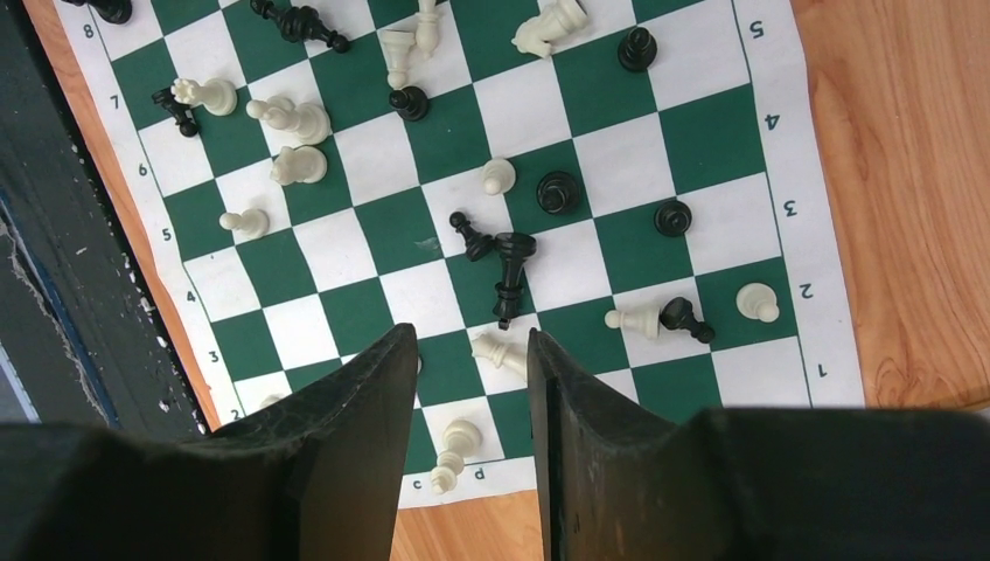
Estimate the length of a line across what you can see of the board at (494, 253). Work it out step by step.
Real size ≈ 34.4 cm
Endpoints: (154, 253), (837, 253)
Apparent size = 837 − 154 = 683 px
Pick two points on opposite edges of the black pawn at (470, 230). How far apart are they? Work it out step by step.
Real size ≈ 2.3 cm
Endpoints: (462, 213), (484, 256)
Apparent size = √((484 − 462)² + (256 − 213)²) = 48 px
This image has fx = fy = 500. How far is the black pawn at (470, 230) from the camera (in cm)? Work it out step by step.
Depth = focal length × real size ÷ apparent size = 500 × 2.3 ÷ 48 = 24.0 cm
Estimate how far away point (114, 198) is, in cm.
28.3
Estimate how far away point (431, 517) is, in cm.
28.4
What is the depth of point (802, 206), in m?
0.209
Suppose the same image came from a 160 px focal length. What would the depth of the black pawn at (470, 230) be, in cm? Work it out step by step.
Depth = focal length × real size ÷ apparent size = 160 × 2.3 ÷ 48 = 7.7 cm
